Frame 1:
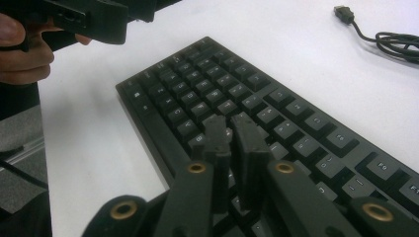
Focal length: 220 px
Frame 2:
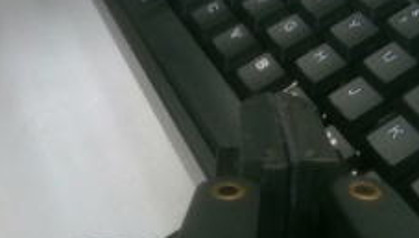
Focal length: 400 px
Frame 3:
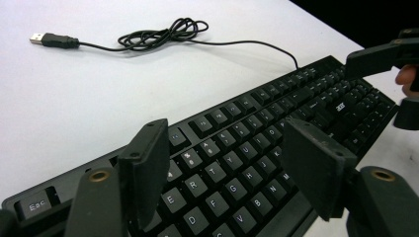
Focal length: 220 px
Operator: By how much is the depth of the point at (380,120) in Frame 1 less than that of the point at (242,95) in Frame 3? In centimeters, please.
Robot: 5.6
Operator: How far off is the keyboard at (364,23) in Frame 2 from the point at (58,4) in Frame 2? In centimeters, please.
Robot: 15.8
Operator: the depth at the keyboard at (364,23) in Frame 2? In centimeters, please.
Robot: 14.3
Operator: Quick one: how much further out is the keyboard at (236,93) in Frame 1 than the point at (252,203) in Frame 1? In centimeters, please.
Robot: 11.6
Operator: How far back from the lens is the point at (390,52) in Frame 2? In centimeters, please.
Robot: 13.4
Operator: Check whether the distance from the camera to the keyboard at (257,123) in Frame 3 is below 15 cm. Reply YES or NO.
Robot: NO
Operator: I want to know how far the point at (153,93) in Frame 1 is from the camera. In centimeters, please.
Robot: 21.3
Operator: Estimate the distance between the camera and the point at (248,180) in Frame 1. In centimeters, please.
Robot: 7.3
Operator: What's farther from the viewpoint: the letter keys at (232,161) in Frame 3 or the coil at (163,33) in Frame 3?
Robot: coil
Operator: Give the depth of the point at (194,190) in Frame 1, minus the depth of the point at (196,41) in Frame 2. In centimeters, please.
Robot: -10.9
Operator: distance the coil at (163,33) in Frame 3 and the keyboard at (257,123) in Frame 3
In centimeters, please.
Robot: 17.3
